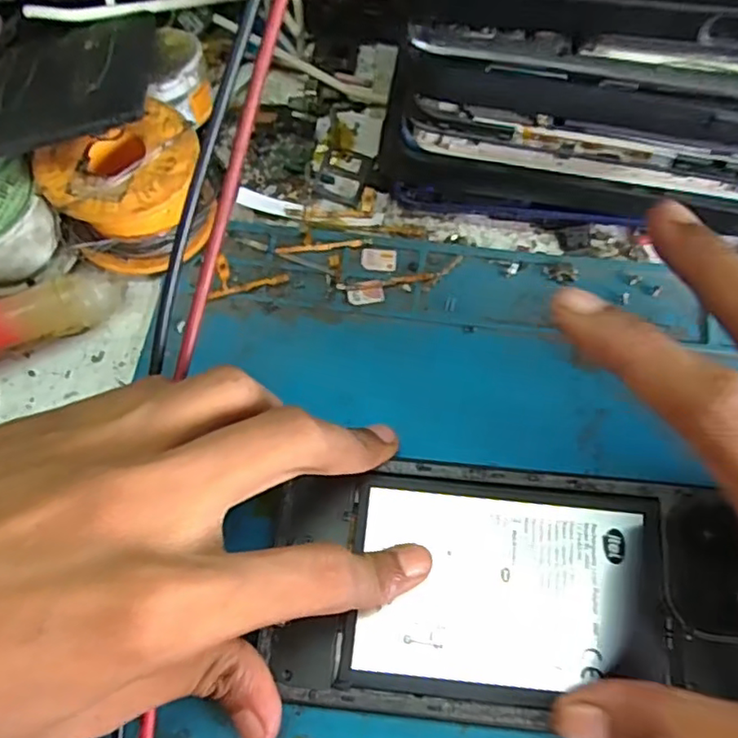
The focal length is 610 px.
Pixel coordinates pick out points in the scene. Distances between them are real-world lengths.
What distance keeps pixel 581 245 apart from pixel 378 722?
17.9 centimetres

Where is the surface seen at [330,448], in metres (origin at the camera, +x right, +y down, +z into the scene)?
(-0.010, 0.022, 0.159)

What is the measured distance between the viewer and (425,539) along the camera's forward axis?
0.176 metres

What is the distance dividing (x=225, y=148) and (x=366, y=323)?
0.090 m

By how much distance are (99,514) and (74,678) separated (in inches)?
1.21

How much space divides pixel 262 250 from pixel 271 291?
18 millimetres

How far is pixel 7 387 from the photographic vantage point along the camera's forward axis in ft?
0.709

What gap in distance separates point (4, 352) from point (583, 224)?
0.689 feet

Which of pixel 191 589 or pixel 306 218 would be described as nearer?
pixel 191 589

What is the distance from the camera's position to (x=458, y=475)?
186mm

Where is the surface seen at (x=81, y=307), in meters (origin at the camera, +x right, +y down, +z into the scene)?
(-0.098, -0.019, 0.216)

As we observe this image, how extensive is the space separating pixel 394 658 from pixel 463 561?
3.4 cm

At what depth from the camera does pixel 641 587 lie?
6.60 inches

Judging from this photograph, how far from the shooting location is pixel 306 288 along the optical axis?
0.230 meters

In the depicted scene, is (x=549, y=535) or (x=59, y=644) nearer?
(x=59, y=644)

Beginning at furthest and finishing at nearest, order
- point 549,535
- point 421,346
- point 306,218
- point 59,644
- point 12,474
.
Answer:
point 306,218, point 421,346, point 549,535, point 12,474, point 59,644

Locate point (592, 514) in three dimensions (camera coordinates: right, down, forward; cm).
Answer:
(6.8, 4.5, 17.9)

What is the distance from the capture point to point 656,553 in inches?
6.79

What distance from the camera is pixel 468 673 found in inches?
6.23

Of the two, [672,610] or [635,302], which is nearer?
[672,610]

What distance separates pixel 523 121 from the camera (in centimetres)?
20.2

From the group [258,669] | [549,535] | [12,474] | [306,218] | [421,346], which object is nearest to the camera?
[12,474]

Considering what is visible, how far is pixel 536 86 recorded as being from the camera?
188 mm
